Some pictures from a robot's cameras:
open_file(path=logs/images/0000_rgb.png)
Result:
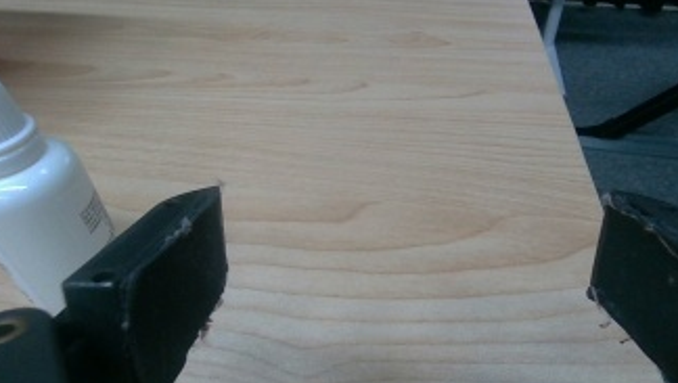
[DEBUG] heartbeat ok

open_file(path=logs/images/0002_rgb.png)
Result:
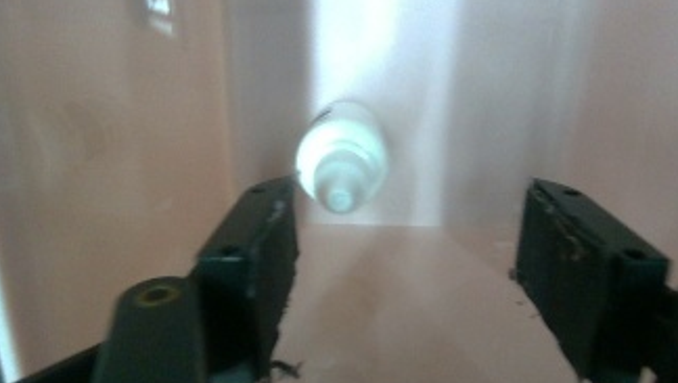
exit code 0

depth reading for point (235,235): 81 millimetres
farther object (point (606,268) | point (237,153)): point (237,153)
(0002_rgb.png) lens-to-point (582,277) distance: 75 millimetres
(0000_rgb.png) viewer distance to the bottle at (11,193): 120 millimetres
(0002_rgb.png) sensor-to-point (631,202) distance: 184 millimetres
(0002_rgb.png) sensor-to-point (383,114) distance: 187 millimetres
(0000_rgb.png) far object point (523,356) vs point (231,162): point (231,162)
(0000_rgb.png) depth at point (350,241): 169 millimetres
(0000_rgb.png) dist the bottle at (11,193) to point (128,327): 80 millimetres
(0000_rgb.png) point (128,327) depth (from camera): 64 millimetres
